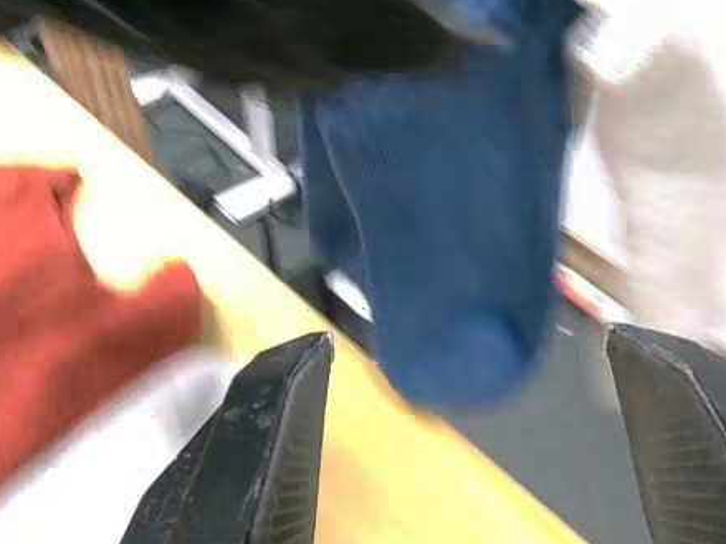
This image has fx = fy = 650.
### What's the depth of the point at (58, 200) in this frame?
Approximately 35.6 cm.

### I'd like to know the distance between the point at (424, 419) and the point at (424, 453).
Approximately 1.6 cm.

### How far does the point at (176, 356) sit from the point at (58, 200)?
Approximately 13.2 cm.

